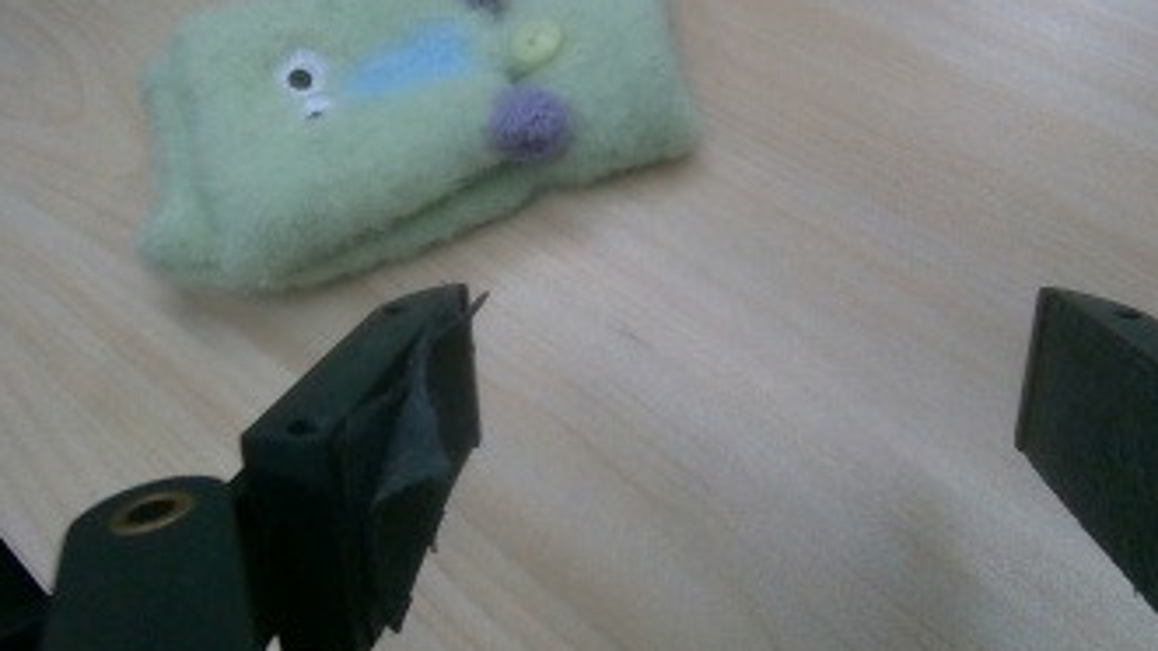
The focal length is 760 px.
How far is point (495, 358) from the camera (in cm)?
14.2
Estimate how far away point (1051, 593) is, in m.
0.117
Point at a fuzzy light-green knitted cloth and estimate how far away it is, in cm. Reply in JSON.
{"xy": [376, 103], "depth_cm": 14.4}
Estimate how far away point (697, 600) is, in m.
0.120
